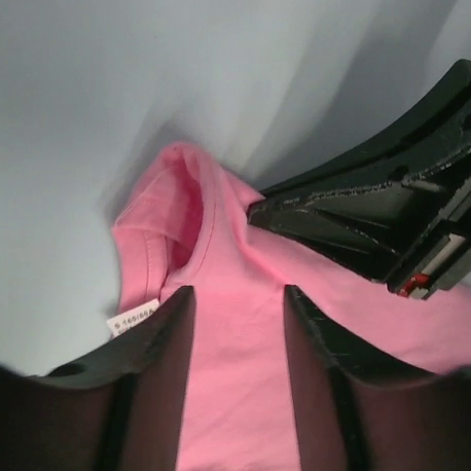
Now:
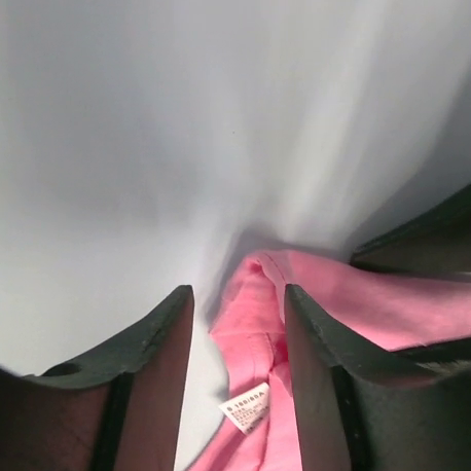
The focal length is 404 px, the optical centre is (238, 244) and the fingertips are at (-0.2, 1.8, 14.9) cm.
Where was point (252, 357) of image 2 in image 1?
[147, 261]
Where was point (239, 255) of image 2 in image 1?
[156, 147]
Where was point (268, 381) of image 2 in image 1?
[160, 296]
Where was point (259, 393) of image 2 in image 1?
[149, 310]
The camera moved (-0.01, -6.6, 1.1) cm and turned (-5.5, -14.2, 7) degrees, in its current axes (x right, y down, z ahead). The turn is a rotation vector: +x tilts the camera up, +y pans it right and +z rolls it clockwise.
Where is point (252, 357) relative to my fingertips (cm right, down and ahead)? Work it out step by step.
Same point in image 1: (147, 261)
Lens distortion: small
Without the rotation = (147, 261) rotated by (5.5, 14.2, -7) degrees = (249, 227)
Parallax in y = 227 - 357 = -130 px
Pixels from centre = 227 - 244 = -17 px
Depth = (focal length * move down - pixels from centre * move ahead) / parallax = (404 * (-6.6) - (-17) * 1.1) / (-130) = (-2666.4 - (-18.7)) / (-130) = -2647.7 / (-130) = 20.4 cm
Right of the camera = (x - centre x) * depth / focal length = (252 - 238) * 20.4 / 404 = 0.7 cm
Down from the camera = (y - centre y) * depth / focal length = (357 - 244) * 20.4 / 404 = 5.7 cm
From the fingertips = (right, down, depth) - fingertips = (0.7, 5.7, 20.4) - (-0.2, 1.8, 14.9) = (0.9, 3.9, 5.5) cm
If I closed now, would that point be between the fingertips? no
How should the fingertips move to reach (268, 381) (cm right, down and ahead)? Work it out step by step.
Same point in image 1: (160, 296)
Lens distortion: small
Without the rotation = (160, 296) rotated by (5.5, 14.2, -7) degrees = (266, 259)
Parallax in y = 259 - 381 = -122 px
Pixels from centre = 259 - 244 = 15 px
Depth = (focal length * move down - pixels from centre * move ahead) / parallax = (404 * (-6.6) - 15 * 1.1) / (-122) = (-2666.4 - 16.5) / (-122) = -2682.9 / (-122) = 22.0 cm
Right of the camera = (x - centre x) * depth / focal length = (268 - 238) * 22.0 / 404 = 1.6 cm
Down from the camera = (y - centre y) * depth / focal length = (381 - 244) * 22.0 / 404 = 7.5 cm
From the fingertips = (right, down, depth) - fingertips = (1.6, 7.5, 22.0) - (-0.2, 1.8, 14.9) = (1.8, 5.7, 7.1) cm
If I closed now, would that point be between the fingertips? no
